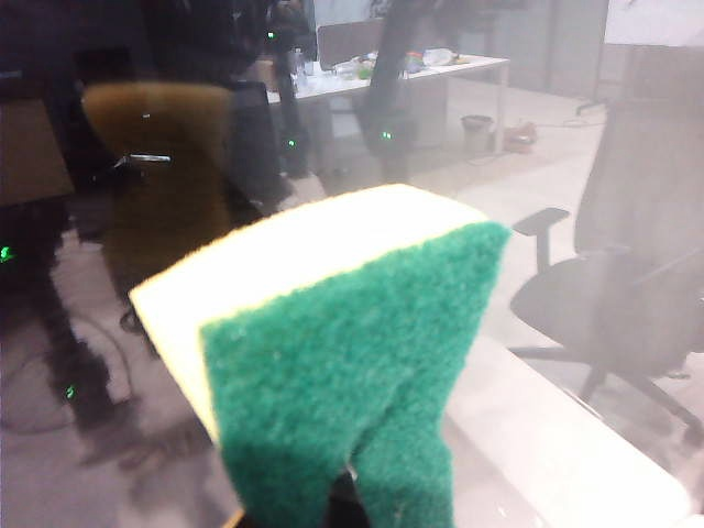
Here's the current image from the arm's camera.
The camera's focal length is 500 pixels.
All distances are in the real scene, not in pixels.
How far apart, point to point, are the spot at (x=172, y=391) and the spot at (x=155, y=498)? 22.5 centimetres
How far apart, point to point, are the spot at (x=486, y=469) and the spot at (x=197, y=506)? 42.7 centimetres
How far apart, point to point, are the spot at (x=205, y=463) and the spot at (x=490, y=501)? 43.7 centimetres
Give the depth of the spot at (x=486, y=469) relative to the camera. 73.9 centimetres
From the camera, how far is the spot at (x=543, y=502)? 69.8 centimetres
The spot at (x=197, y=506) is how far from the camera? 73.2 centimetres
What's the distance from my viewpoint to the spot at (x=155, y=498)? 74.7 centimetres
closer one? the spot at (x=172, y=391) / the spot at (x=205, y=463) the spot at (x=205, y=463)
